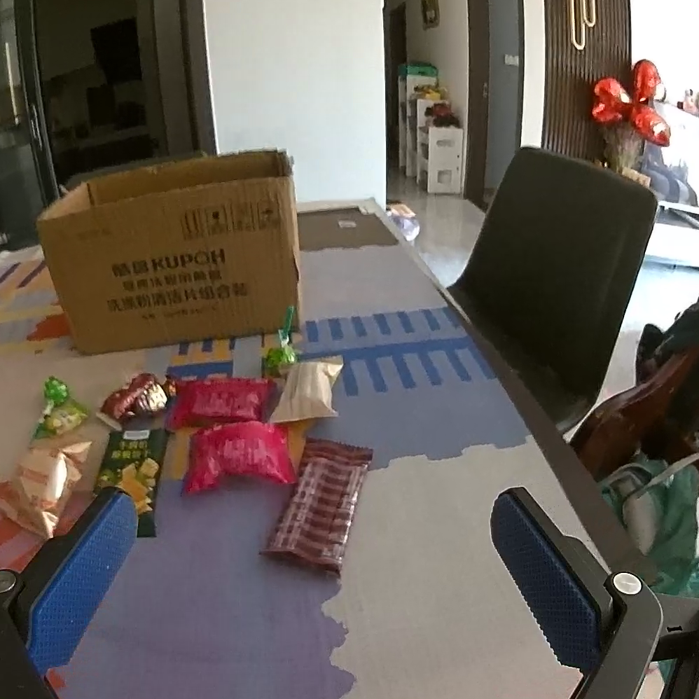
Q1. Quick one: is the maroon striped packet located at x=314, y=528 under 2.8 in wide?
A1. Yes

